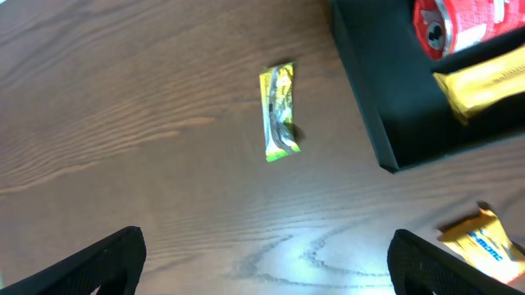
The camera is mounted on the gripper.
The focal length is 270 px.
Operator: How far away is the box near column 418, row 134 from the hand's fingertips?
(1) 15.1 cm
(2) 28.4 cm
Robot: 2
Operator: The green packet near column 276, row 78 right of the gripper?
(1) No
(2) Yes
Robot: 2
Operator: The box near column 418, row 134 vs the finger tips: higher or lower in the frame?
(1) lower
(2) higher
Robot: 2
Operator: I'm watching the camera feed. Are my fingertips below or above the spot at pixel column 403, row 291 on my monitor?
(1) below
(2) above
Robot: 2
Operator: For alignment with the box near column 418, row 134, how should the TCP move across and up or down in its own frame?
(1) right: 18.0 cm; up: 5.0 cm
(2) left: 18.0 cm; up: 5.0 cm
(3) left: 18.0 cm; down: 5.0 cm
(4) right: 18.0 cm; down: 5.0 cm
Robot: 4
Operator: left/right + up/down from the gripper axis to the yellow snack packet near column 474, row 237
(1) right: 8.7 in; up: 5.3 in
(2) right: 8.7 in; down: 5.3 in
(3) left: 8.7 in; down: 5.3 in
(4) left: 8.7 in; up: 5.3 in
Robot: 2
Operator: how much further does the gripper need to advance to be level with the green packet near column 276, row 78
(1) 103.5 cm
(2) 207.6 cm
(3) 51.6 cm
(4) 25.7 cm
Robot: 4
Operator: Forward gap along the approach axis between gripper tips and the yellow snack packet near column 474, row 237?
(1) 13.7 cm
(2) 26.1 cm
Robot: 1
